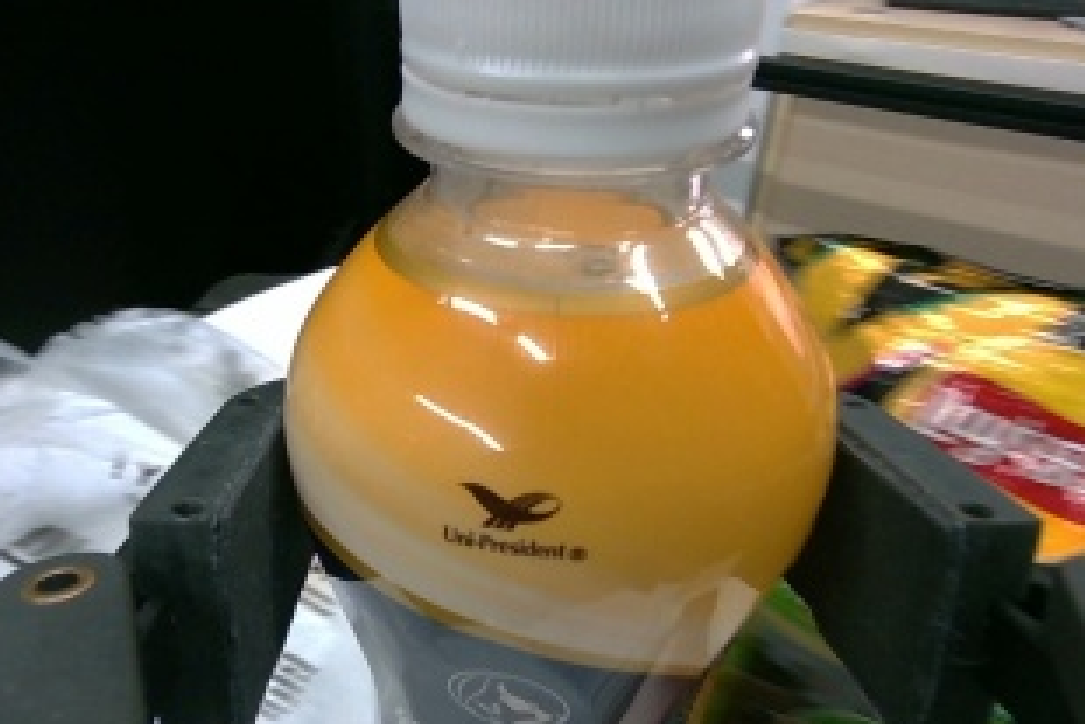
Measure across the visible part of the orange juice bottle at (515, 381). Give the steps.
Actual size ~ 5.7 cm
Edges: (288, 381), (834, 381)
Size in pixels = 834 - 288 = 546 px
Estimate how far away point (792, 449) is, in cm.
7.2
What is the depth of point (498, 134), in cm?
6.4
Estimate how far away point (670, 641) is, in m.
0.074
